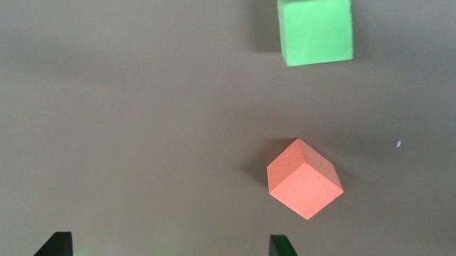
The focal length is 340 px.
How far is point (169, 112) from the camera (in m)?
0.435
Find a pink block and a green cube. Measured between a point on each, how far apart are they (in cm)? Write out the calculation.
Pink block: at (303, 179), depth: about 38.4 cm
Green cube: at (315, 20), depth: about 30.5 cm
Difference in the image plane: about 16.0 cm
Depth difference = 38.4 - 30.5 = 7.9 cm
Total distance = sqrt(difference in the image plane^2 + depth difference^2) = sqrt(16.0^2 + 7.9^2) = 17.8 cm
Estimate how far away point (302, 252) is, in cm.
50.8
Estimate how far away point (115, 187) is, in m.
0.505
